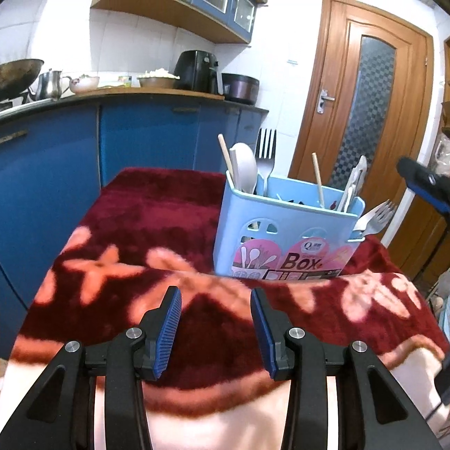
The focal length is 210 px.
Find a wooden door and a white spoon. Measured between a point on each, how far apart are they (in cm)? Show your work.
Wooden door: at (361, 114), depth ≈ 99.0 cm
White spoon: at (243, 166), depth ≈ 21.8 cm
Difference in the image plane ≈ 116.4 cm
Depth difference = 99.0 − 21.8 = 77.2 cm
Distance = √(difference in the image plane² + depth difference²) = √(116.4² + 77.2²) = 139.7 cm
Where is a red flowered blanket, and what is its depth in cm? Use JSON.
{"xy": [140, 221], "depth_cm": 30.1}
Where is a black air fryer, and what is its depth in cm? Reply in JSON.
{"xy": [196, 70], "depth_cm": 86.4}
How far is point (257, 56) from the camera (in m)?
1.12
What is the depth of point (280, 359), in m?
0.07
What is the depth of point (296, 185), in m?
0.24
